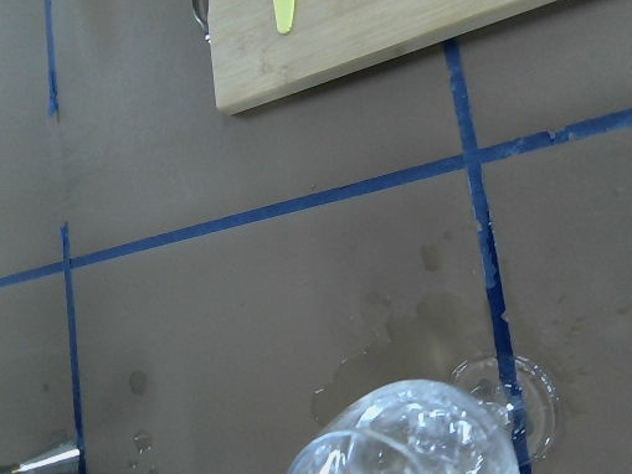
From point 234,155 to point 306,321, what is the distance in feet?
0.488

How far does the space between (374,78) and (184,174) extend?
185 millimetres

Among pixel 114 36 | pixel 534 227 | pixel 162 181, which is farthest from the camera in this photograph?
pixel 114 36

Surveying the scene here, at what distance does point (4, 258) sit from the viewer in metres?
0.612

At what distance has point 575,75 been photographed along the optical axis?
1.127 ft

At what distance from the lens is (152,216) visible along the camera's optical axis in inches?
20.12

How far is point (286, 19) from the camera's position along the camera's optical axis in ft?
1.417

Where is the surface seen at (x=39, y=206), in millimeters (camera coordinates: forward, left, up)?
(590, 278, 30)

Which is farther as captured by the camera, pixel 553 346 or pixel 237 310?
pixel 237 310

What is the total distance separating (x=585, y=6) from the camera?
34.4 centimetres

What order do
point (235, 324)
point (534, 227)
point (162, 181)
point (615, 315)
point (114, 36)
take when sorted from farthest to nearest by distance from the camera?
point (114, 36)
point (162, 181)
point (235, 324)
point (534, 227)
point (615, 315)

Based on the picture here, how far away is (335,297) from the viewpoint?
413mm

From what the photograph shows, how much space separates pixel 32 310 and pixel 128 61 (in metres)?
0.264

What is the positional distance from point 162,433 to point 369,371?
0.203 m

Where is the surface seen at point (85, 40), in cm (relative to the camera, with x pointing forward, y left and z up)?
(57.3, 22.4, 19.1)

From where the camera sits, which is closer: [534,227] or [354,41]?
[534,227]

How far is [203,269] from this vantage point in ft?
1.565

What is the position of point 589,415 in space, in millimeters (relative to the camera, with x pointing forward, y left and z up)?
(324, -159, -103)

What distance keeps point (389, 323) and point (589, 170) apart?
0.159m

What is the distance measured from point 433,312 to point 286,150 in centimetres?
16.9

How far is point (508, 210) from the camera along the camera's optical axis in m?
0.357

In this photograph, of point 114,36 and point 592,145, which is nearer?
point 592,145

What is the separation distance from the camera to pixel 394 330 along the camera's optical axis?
0.389 m
